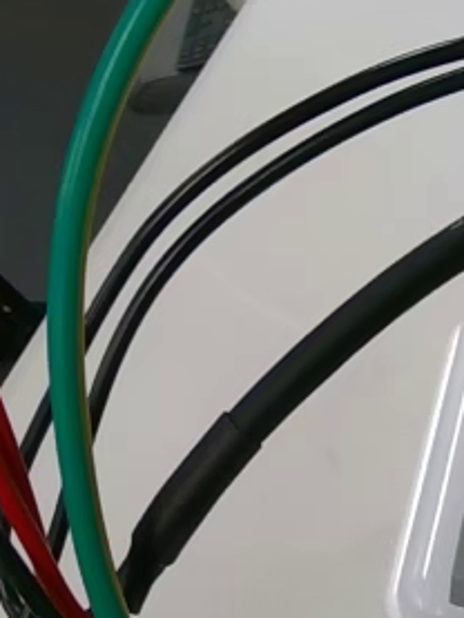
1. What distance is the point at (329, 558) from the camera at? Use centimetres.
38.2 centimetres
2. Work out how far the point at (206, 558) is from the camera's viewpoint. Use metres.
0.391 metres
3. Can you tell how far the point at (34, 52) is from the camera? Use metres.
2.429 metres
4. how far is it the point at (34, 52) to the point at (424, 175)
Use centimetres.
206.0 centimetres
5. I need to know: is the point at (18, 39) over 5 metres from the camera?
no
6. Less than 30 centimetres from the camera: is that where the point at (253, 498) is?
no
